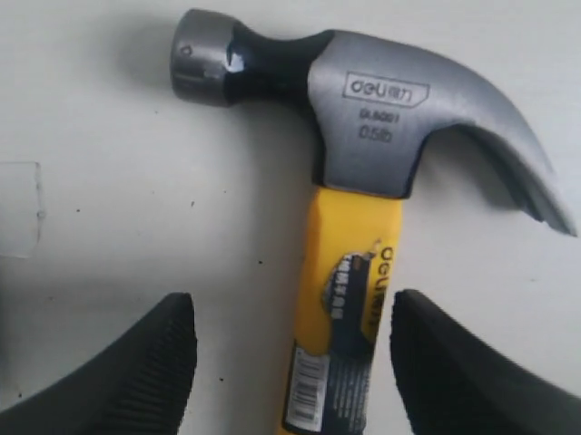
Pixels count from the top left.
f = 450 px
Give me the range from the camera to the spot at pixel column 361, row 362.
12.2 cm

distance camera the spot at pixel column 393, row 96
10.8 cm

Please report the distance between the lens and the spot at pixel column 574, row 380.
15.6 cm

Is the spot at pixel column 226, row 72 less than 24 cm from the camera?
yes

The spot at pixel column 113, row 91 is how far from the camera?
13.8 cm

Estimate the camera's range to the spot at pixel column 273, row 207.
14.4 cm

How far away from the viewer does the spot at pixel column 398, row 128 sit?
11.0 cm

